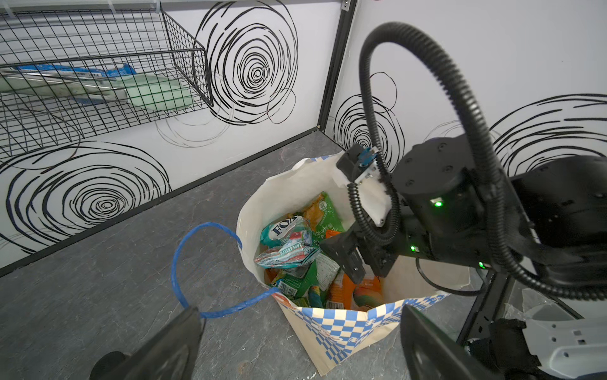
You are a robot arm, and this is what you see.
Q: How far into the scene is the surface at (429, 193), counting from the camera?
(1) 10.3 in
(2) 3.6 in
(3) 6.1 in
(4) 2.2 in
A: (3) 6.1 in
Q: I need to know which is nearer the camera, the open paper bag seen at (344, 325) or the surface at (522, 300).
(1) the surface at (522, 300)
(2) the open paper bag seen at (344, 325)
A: (2) the open paper bag seen at (344, 325)
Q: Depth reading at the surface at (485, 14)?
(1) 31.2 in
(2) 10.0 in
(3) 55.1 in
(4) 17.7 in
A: (4) 17.7 in
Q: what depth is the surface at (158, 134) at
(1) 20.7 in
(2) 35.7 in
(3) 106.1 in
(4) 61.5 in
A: (1) 20.7 in
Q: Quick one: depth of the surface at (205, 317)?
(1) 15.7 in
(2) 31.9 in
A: (1) 15.7 in
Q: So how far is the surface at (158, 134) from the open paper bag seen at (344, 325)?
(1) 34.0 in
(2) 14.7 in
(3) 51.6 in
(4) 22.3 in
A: (4) 22.3 in
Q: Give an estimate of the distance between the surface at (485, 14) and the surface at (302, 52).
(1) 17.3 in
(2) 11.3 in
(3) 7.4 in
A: (1) 17.3 in
